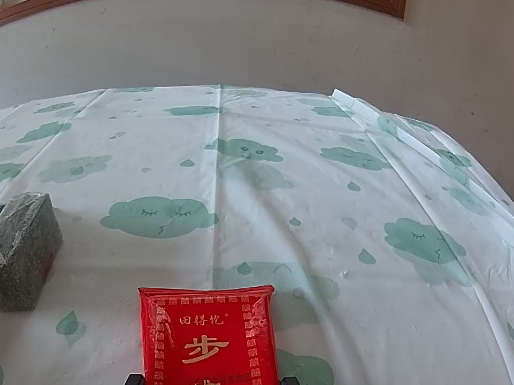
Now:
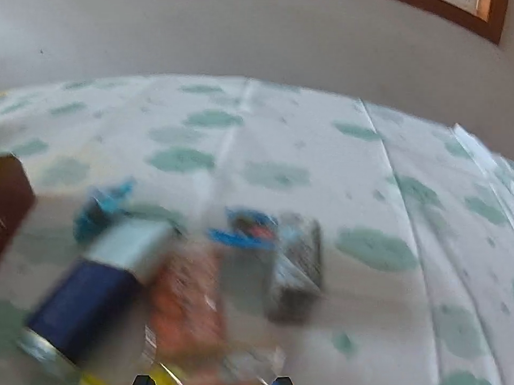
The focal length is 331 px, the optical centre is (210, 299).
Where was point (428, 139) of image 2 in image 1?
[292, 105]
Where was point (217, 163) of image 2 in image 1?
[23, 170]
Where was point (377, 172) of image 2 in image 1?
[198, 141]
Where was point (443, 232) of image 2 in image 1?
[270, 184]
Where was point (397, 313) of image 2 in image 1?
[156, 283]
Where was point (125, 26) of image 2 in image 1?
[30, 61]
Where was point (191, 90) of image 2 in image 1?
[44, 110]
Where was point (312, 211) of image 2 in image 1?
[90, 193]
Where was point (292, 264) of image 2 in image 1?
out of view
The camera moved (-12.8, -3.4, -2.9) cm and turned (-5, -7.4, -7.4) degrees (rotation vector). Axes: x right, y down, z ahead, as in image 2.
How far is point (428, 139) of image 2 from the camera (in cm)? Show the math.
Same point in image 1: (292, 105)
Lens distortion: too large to triangulate
Depth by eye ≈ 35.6 cm
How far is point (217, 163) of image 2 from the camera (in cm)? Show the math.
Same point in image 1: (23, 170)
Lens distortion: too large to triangulate
Depth by eye ≈ 28.8 cm
